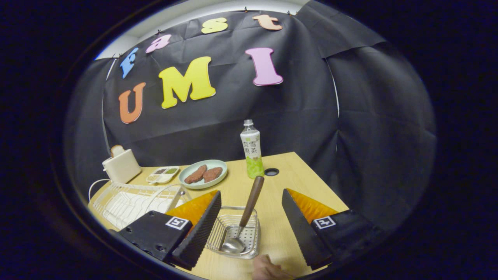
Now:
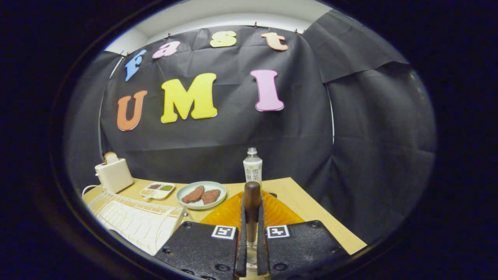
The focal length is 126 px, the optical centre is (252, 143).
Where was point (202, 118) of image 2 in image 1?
[201, 98]
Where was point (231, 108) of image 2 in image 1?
[229, 86]
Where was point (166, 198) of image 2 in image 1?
[170, 181]
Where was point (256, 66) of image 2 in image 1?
[250, 46]
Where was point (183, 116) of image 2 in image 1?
[183, 99]
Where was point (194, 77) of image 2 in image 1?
[189, 62]
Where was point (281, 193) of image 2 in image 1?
[283, 168]
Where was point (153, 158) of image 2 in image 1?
[157, 144]
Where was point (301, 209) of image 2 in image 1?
[303, 186]
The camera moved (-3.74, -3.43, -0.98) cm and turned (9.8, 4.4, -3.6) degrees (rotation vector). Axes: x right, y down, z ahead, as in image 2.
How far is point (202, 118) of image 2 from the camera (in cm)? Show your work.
Same point in image 1: (201, 98)
Lens distortion: too large to triangulate
Depth: about 60.1 cm
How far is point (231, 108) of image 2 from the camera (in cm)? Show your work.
Same point in image 1: (229, 86)
Lens distortion: too large to triangulate
Depth: about 61.4 cm
